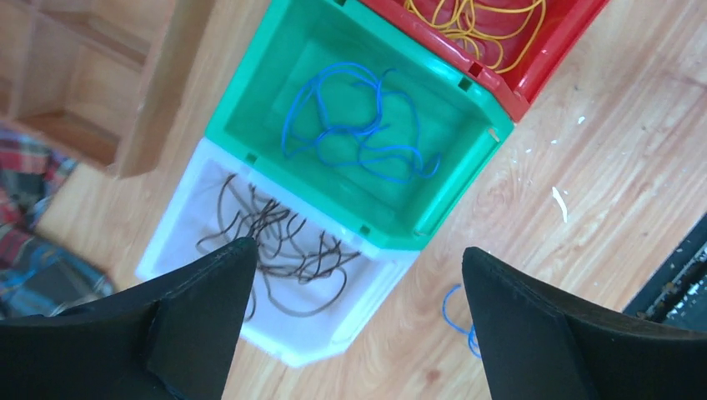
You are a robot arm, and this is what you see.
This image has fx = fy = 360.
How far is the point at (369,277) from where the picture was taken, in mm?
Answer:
Its depth is about 299 mm.
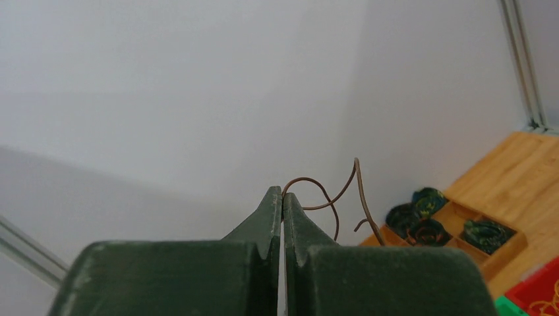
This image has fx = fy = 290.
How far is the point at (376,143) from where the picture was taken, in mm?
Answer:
Its depth is about 727 mm.
